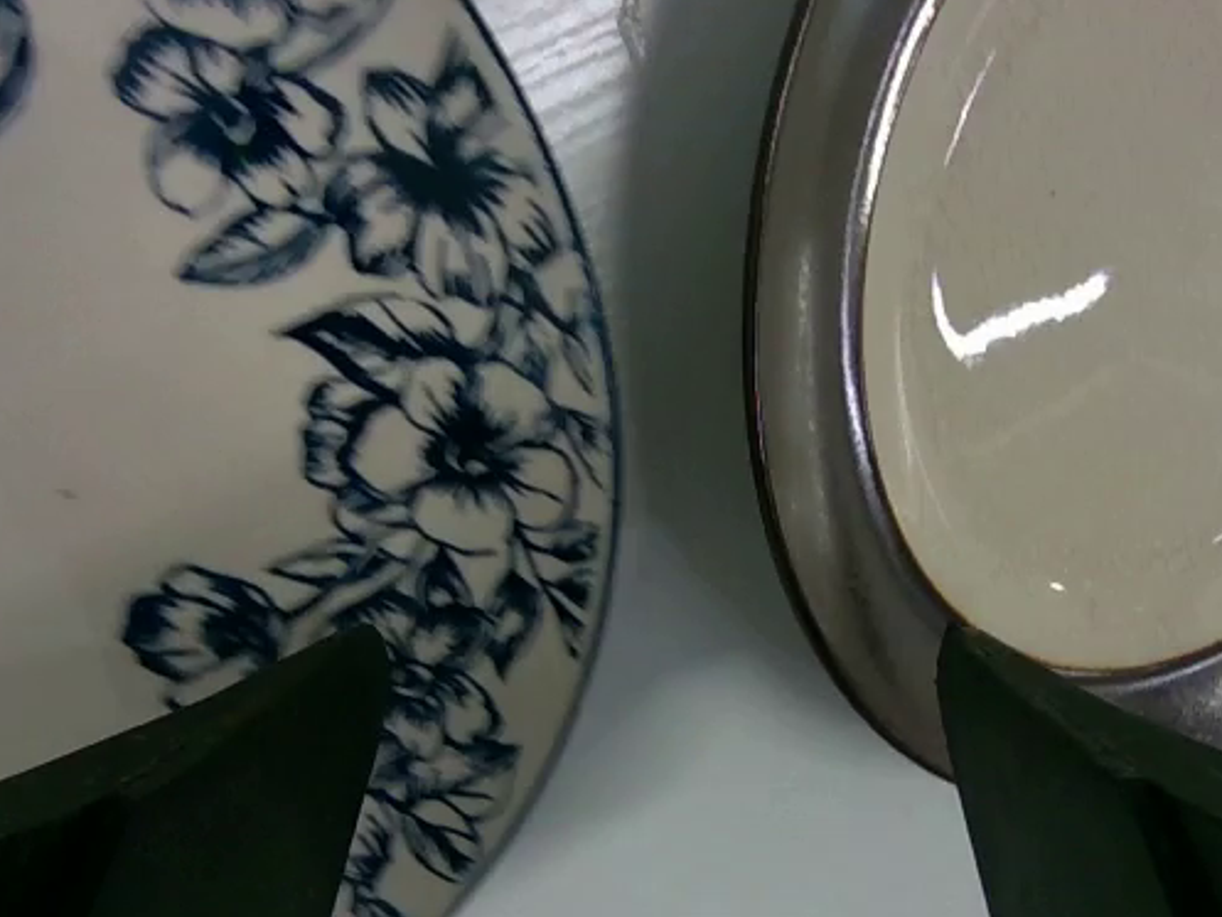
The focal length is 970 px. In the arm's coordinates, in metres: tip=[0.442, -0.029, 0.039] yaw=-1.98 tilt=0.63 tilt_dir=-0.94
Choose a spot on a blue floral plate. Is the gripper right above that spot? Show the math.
Blue floral plate: pixel (256, 350)
Spot straight below the gripper: (614, 593)
Error right in the image ~ -0.050 m
Error up in the image ~ 0.048 m
Image right, in the arm's axes = (cos(yaw), sin(yaw)) = (cos(-1.98), sin(-1.98)) = (-0.398, -0.917)
Image up, in the arm's axes = (-sin(yaw), cos(yaw)) = (0.917, -0.398)
Move = error right * image right + error up * image up = -0.050 * (-0.398, -0.917) + 0.048 * (0.917, -0.398) = (0.064, 0.027) m
Target = tip + move = (0.442, -0.029) + (0.064, 0.027) = (0.506, -0.002) m
Length of the move = sqrt(0.064**2 + 0.027**2) = 0.069 m
Lined up (within 0.02 m)? 0.069 >= 0.02, so no
